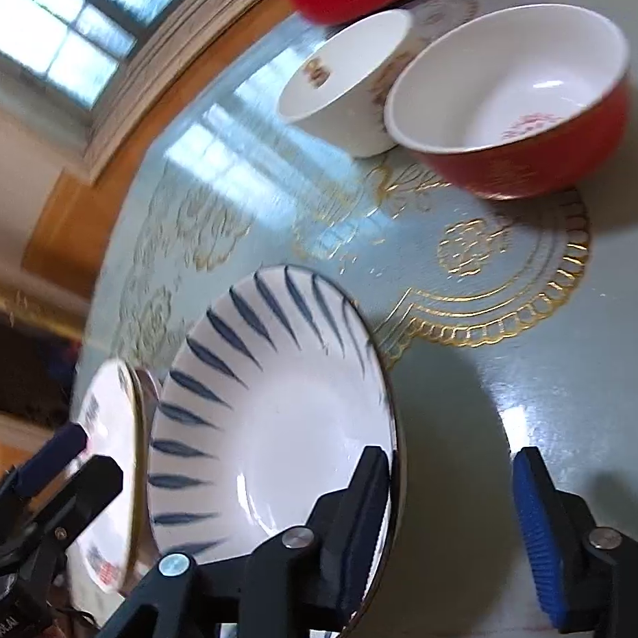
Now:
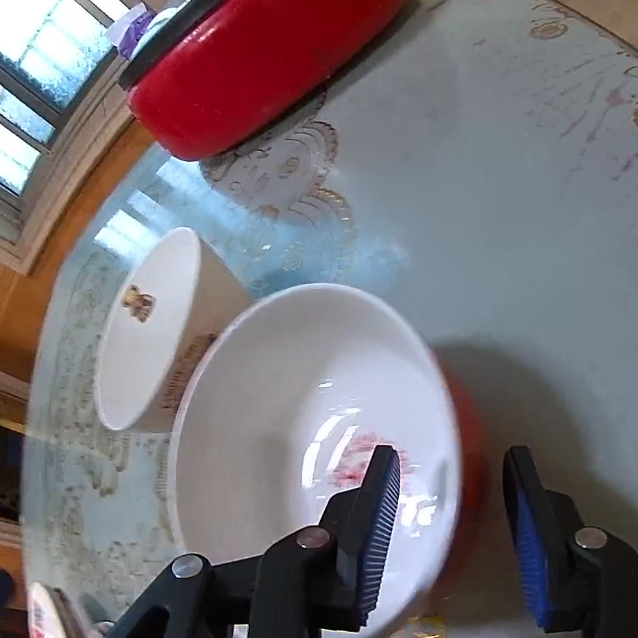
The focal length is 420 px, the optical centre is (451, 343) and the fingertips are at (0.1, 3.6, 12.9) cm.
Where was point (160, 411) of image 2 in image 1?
[364, 99]
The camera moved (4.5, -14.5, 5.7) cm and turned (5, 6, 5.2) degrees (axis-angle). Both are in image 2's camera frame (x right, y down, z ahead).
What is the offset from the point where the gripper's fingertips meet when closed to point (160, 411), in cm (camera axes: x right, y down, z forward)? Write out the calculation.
Same point in image 1: (364, 99)
Lens distortion: too large to triangulate
Depth by eye ≈ 15.7 cm
Right of the camera ≈ -13.3 cm
Down from the camera ≈ 3.1 cm
Offset = (right, down, depth) - fingertips = (-13.3, 3.1, 15.7) - (0.1, 3.6, 12.9) = (-13.4, -0.5, 2.8) cm
If I closed now, would that point be between the fingertips? no
